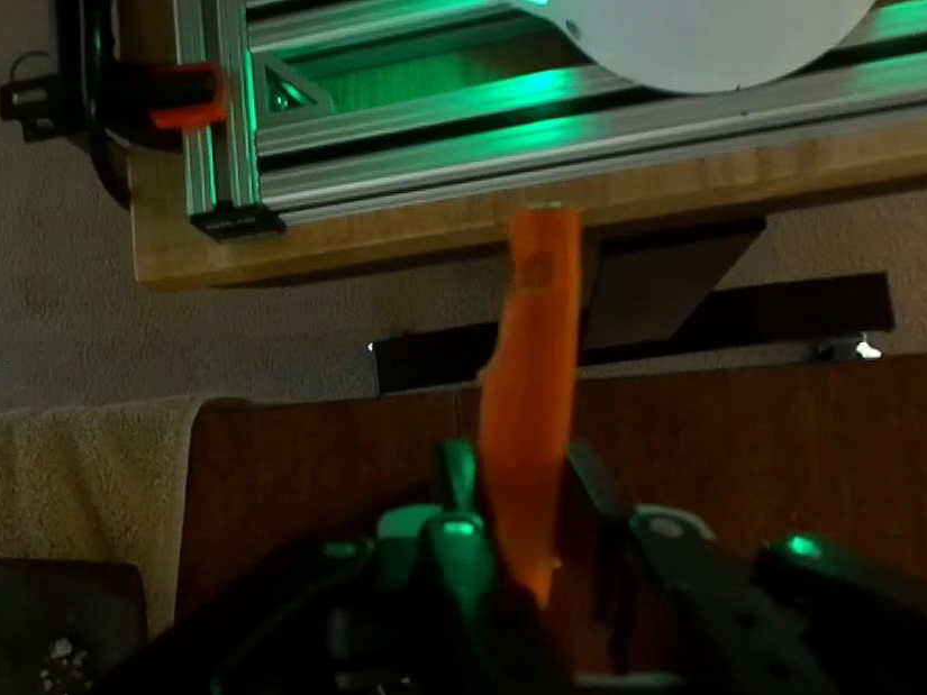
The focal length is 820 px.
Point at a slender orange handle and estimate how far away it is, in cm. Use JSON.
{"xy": [526, 405], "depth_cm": 15.3}
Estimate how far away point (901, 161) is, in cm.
36.4
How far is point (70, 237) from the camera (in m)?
1.399
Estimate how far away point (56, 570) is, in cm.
41.9
